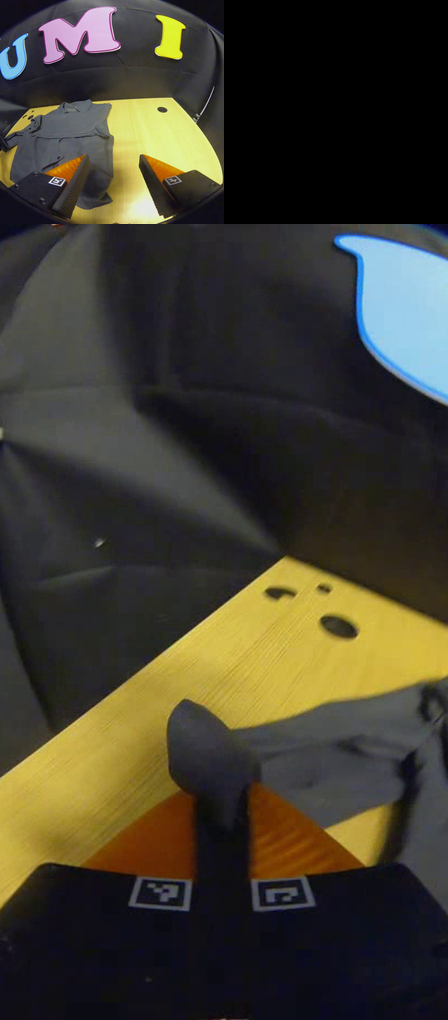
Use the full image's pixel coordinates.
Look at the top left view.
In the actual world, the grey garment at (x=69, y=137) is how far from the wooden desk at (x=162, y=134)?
14.6 in
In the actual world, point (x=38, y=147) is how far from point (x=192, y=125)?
27.4 in
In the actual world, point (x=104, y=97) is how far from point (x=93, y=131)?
11.1 in
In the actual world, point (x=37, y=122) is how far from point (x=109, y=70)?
19.4 in
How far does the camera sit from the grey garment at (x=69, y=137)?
14.2 in
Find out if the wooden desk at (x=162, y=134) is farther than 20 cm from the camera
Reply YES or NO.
YES
